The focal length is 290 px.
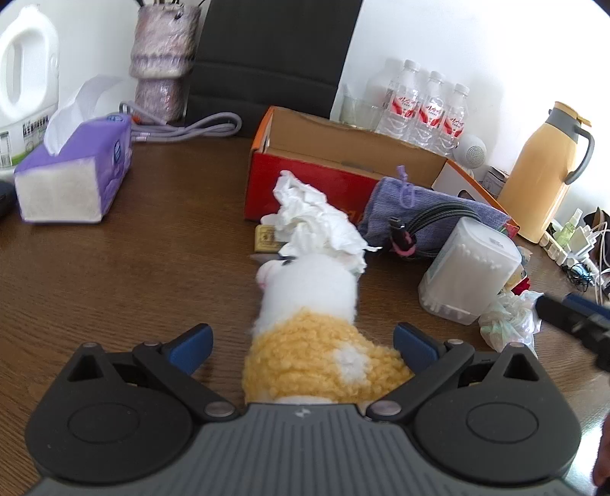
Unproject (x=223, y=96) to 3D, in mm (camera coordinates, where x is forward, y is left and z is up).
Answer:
(429, 141, 278)

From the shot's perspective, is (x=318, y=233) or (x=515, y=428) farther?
(x=318, y=233)

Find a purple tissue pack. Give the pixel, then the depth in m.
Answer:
(76, 179), 0.183 m

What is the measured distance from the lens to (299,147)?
443 millimetres

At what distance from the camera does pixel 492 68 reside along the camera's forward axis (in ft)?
1.467

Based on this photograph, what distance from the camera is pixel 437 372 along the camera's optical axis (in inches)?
2.88

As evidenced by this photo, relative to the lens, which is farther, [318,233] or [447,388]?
[318,233]

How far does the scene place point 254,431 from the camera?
0.052 metres

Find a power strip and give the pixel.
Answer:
[568,244]

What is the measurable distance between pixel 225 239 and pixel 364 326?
0.139m

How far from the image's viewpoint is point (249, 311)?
19.3 centimetres

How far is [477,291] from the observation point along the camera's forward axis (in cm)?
20.8

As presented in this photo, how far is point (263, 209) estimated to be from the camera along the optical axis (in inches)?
10.48

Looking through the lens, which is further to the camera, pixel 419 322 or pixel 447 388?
pixel 419 322

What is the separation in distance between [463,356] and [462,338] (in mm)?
169

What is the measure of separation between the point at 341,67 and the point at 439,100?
239mm

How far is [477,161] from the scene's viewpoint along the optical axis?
1.750ft

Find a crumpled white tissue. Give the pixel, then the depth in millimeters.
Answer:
(317, 218), 201 millimeters

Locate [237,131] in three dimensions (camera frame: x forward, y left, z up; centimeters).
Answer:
(45.4, 11.6, 21.5)

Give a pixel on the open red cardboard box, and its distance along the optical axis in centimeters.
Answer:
(340,187), 25.1 centimeters

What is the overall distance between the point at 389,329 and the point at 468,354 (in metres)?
0.133
